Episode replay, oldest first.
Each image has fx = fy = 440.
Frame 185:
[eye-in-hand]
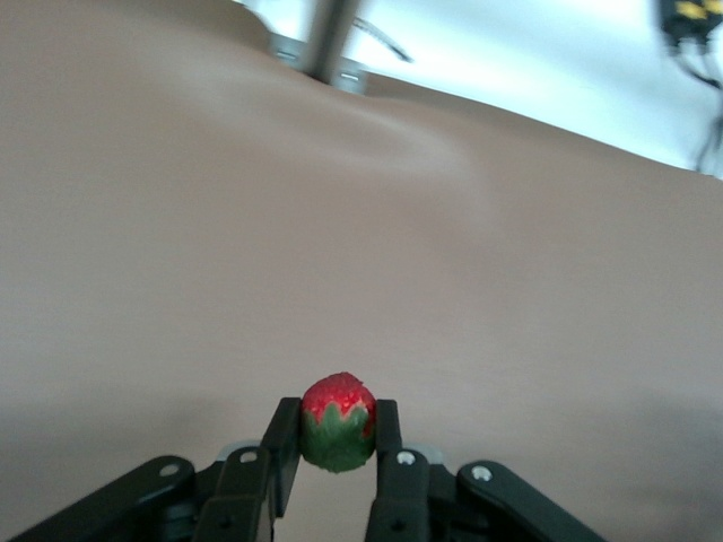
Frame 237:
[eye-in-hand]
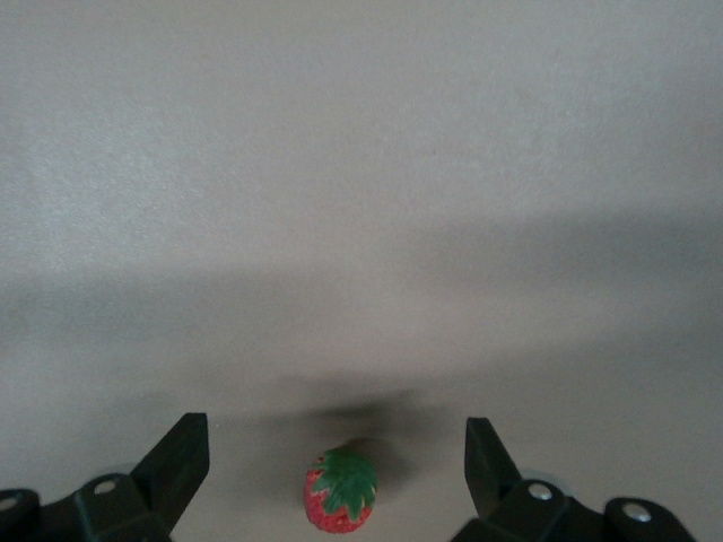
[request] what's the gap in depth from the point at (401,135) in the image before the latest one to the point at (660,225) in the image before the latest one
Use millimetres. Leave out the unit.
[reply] 73
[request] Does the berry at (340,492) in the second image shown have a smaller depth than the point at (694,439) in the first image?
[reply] Yes
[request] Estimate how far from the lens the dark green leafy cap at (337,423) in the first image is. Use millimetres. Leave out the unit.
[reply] 139
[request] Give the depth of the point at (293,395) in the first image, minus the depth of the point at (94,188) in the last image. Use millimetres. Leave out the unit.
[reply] 131
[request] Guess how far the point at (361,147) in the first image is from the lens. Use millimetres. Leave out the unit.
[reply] 390
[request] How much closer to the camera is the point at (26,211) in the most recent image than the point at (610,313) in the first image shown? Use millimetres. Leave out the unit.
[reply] 242
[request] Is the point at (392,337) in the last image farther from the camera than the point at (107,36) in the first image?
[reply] No
